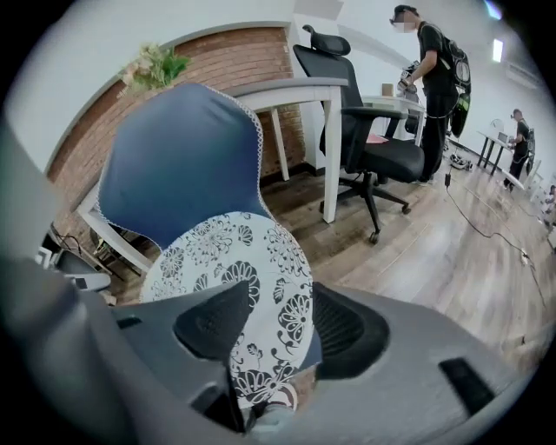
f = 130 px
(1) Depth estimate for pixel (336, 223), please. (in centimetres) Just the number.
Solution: 84.0
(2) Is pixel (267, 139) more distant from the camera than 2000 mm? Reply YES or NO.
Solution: NO.
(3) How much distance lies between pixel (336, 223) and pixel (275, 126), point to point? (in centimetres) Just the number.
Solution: 99.4
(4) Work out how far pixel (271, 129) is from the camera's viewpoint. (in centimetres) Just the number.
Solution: 105.8
